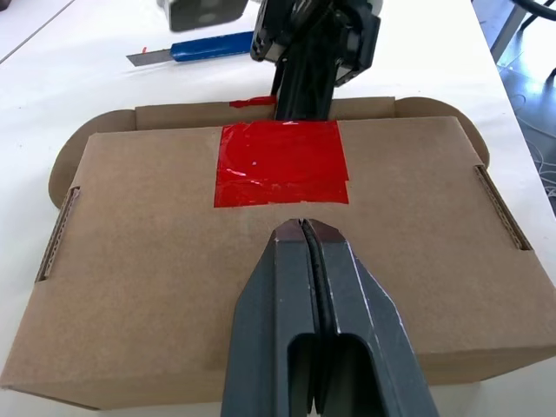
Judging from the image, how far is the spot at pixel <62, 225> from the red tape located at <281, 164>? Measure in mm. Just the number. 75
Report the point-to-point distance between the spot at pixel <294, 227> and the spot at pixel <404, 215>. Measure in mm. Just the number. 48
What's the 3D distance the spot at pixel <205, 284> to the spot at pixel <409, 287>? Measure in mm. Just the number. 57
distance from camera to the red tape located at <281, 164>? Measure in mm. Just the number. 124
